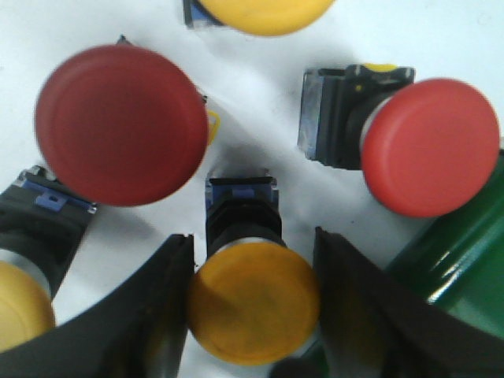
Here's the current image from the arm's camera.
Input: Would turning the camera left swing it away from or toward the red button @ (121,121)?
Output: Toward.
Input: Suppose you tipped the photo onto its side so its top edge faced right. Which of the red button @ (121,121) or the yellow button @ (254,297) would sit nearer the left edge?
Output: The yellow button.
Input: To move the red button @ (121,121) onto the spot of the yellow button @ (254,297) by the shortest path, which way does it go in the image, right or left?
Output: Right.
